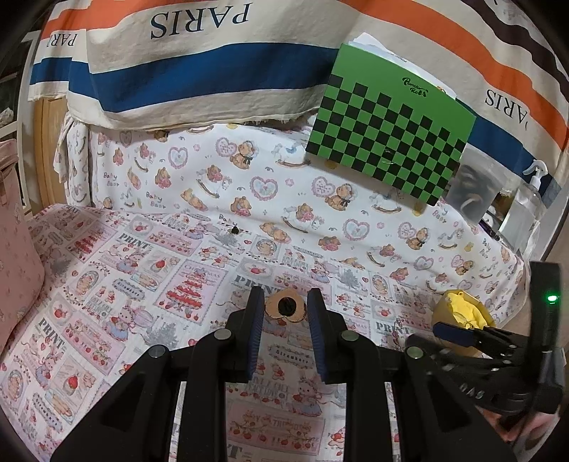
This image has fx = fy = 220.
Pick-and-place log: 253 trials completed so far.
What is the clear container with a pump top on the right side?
A pump dispenser bottle
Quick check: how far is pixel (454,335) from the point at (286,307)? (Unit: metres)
around 0.194 metres
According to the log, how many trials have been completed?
253 trials
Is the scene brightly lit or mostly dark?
Brightly lit
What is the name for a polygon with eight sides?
A polygon with eight sides is called an octagon.
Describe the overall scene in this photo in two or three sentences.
Black gripper fingers reach over a surface covered in busy printed fabric, with a small round item near their tips. Behind it are a striped cloth with lettering and a green box with a checkered side. A pink object sits at the left edge, and a yellow item and a clear pump bottle are on the right.
